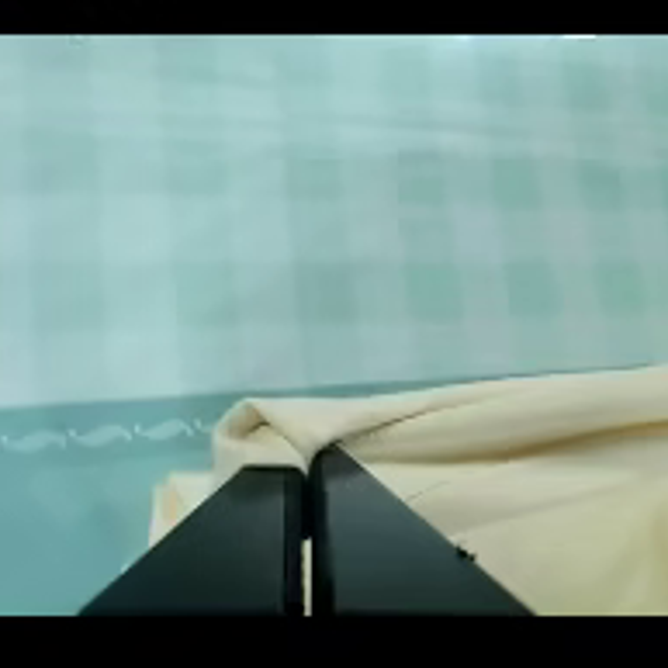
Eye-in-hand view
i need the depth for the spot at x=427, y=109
roughly 0.577 m
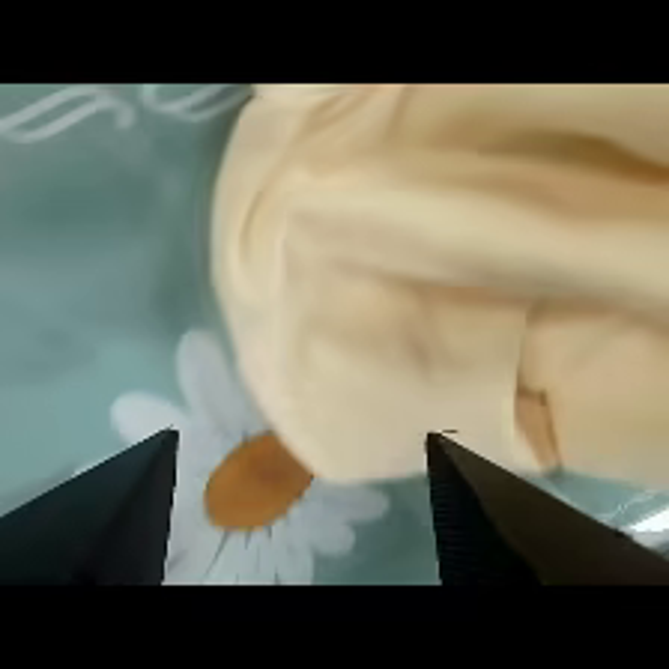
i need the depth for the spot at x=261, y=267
roughly 0.184 m
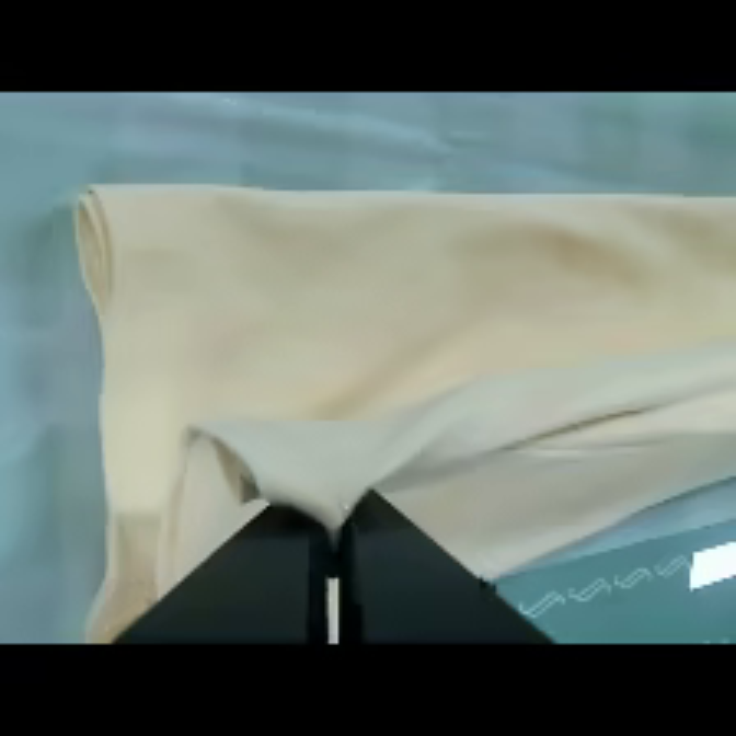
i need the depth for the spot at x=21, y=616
roughly 0.226 m
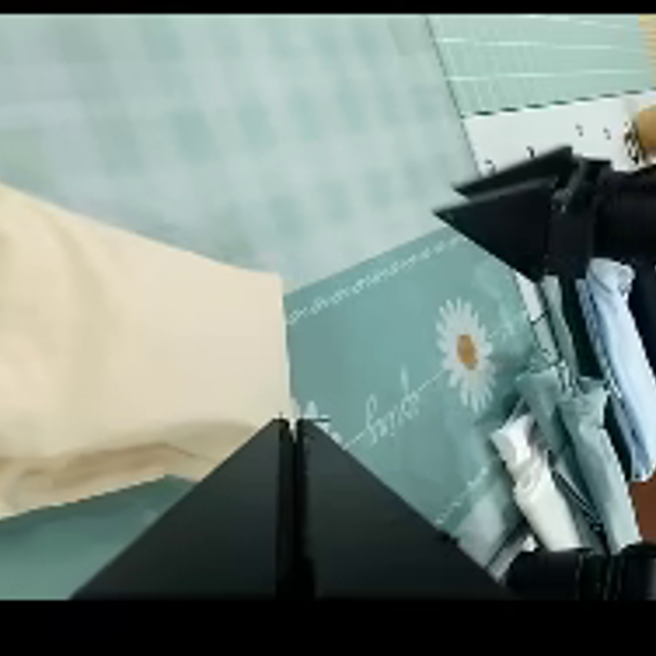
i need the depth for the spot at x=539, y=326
roughly 1.032 m
